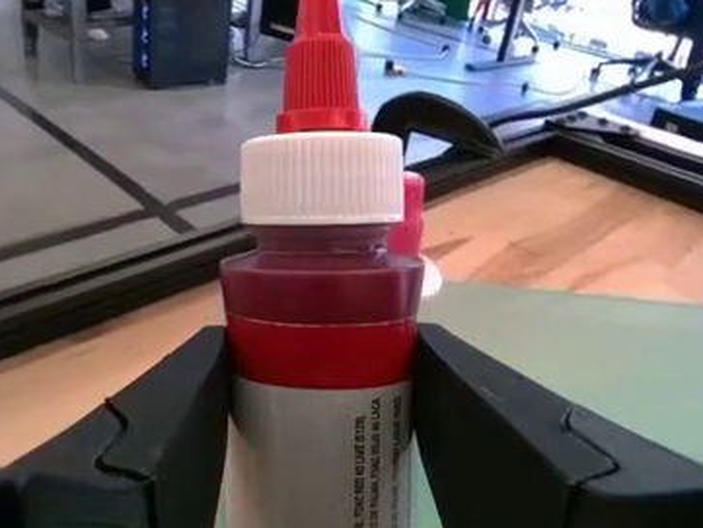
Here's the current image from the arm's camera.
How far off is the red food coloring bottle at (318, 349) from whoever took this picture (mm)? 91 mm
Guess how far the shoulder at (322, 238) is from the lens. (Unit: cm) 9.5 cm
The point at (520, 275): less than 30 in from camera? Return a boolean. true
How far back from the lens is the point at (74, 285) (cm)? 26.1 cm
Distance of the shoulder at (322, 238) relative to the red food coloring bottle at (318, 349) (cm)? 1.7 cm
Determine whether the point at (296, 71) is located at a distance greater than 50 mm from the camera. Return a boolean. true
